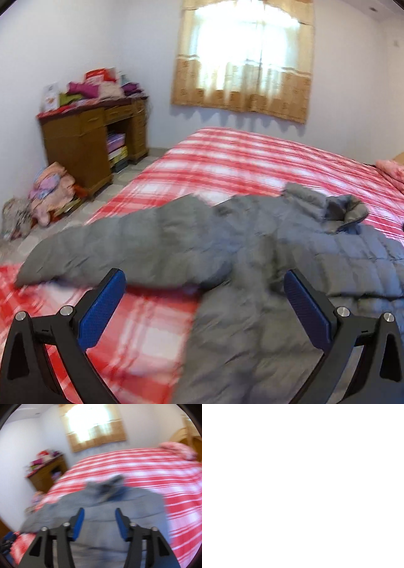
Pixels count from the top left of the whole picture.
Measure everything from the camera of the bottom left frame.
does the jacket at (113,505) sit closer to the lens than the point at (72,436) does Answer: yes
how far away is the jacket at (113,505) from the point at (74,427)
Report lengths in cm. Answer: 211.4
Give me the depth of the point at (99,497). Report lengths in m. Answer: 0.319
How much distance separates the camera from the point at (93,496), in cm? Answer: 32.9
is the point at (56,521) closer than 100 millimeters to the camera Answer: no
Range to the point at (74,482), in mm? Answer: 530
